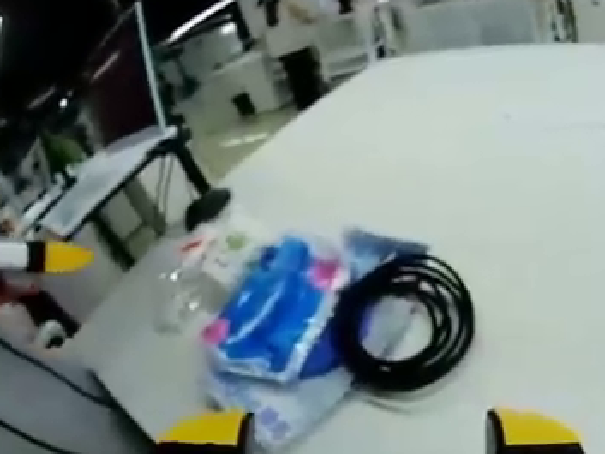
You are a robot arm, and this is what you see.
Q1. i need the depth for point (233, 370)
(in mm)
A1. 257

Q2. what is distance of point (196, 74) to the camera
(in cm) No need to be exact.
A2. 445

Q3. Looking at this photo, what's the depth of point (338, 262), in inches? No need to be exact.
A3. 13

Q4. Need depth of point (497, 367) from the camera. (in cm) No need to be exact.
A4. 20

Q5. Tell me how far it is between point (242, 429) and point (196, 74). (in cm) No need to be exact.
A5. 505

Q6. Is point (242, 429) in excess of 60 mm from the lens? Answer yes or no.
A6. Yes.

